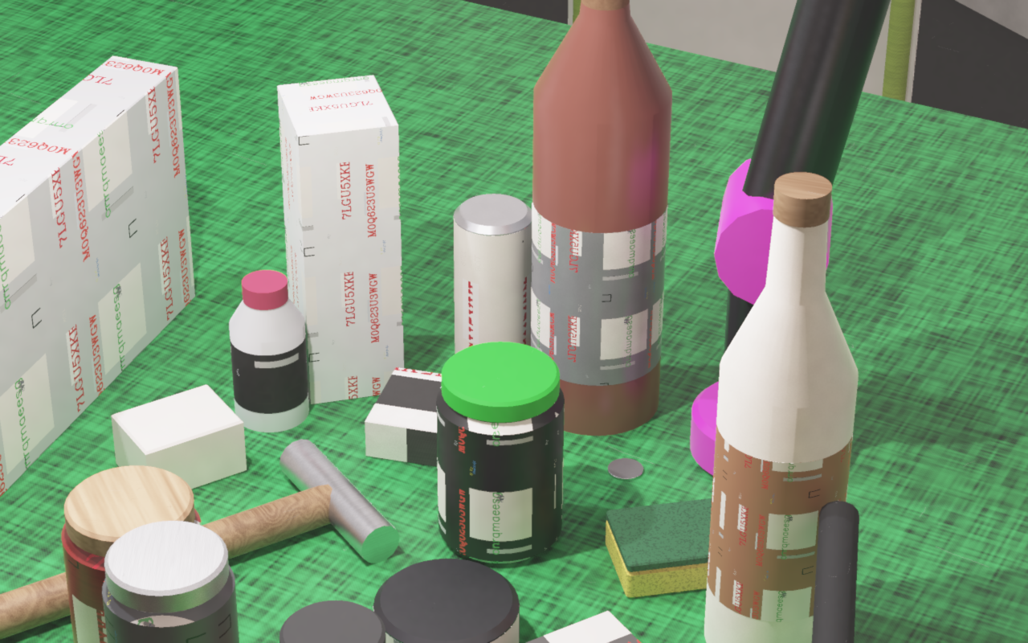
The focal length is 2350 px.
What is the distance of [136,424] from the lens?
1.505m

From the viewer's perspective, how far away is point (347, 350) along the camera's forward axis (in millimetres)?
1583

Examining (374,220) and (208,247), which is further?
(208,247)

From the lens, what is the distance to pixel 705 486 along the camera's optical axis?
151.9 centimetres

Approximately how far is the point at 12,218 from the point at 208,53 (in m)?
0.652

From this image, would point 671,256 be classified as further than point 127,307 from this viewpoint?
Yes

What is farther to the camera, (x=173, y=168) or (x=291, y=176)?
(x=173, y=168)

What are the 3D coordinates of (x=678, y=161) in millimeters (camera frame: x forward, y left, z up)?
(1907, -134, 130)

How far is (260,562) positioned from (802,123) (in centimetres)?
42.6

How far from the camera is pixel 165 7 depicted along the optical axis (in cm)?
216.3

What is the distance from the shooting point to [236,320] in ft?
5.061

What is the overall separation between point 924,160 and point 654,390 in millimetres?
446

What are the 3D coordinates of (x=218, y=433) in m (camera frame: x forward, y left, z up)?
(1.503, 0.190, -0.072)

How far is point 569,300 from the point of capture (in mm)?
1518

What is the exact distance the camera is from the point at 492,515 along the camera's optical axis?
1422mm

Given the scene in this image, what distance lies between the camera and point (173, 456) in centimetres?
149.1

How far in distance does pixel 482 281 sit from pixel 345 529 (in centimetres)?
20.5
